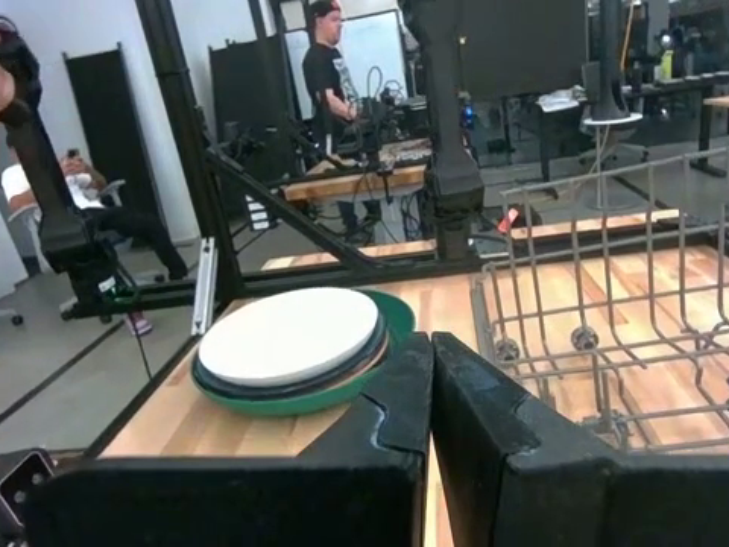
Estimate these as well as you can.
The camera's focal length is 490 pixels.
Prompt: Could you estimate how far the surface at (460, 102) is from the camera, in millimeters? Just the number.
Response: 711

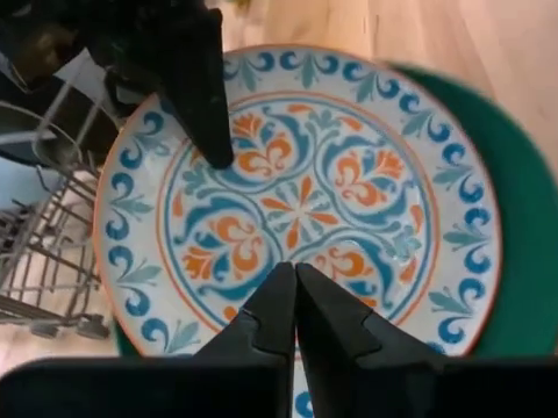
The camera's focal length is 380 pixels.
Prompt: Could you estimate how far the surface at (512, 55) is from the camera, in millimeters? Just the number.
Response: 256

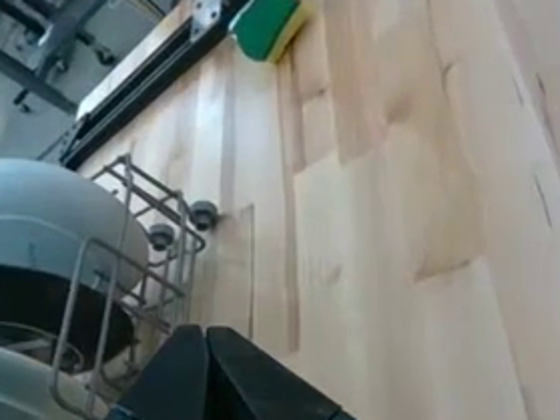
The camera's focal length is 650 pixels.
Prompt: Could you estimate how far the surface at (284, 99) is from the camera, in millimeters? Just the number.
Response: 604

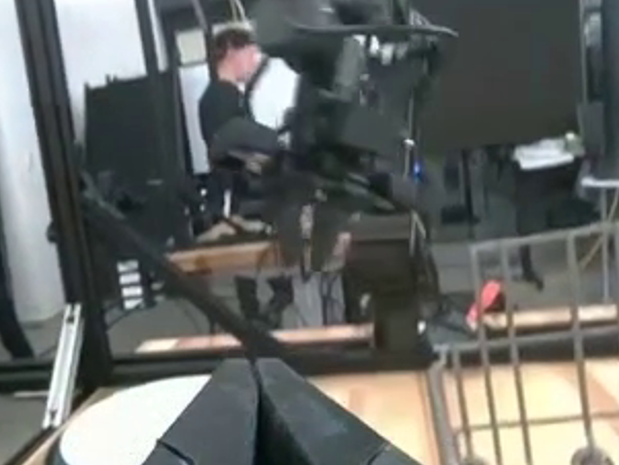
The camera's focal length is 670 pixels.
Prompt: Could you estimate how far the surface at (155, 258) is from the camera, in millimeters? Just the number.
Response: 776

